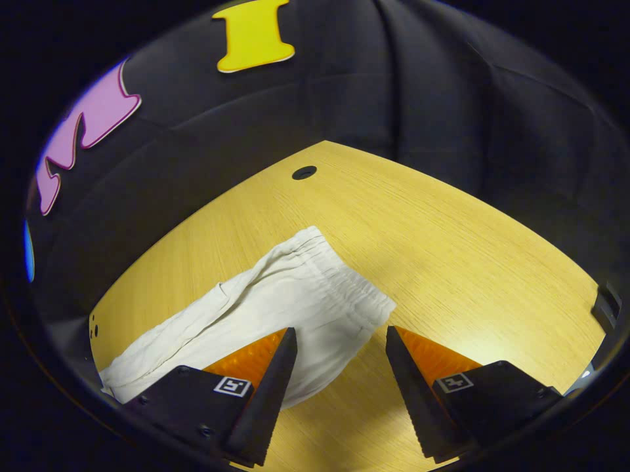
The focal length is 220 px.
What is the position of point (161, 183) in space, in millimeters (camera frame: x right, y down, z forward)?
(-364, -140, 381)

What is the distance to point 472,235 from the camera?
177mm

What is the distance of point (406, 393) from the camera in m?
0.07

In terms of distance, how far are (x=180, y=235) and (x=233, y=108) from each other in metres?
0.34

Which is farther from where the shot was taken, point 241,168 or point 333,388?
point 241,168

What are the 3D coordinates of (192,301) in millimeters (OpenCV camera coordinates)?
(-166, 96, 235)

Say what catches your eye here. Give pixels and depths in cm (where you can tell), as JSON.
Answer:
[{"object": "table", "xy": [454, 262], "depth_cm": 16.4}, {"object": "trousers", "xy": [244, 314], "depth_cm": 19.8}, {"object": "small dark fitting", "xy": [605, 305]}]

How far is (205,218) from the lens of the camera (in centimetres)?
39.9

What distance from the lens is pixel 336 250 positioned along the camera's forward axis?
0.731ft

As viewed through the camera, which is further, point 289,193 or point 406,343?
point 289,193

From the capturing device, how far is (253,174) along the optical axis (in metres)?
0.51

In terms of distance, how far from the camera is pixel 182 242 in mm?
362

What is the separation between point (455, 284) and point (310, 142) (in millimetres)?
546

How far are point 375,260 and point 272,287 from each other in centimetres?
11.2

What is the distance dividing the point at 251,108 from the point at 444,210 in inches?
18.89

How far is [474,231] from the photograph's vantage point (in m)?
0.18

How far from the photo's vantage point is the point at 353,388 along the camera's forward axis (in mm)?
118
